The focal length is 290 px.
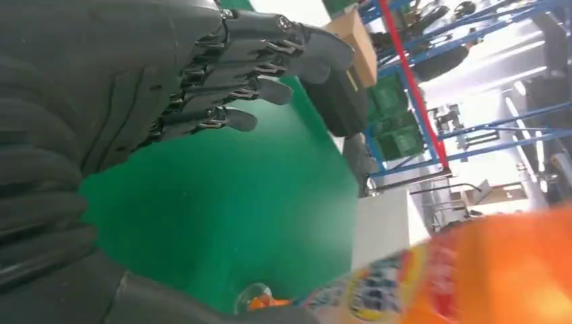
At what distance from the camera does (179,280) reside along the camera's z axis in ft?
0.993

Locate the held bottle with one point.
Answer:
[472,277]

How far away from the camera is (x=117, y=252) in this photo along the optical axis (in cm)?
26.1

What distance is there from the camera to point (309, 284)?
49.7 centimetres

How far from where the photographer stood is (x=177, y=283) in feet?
0.986
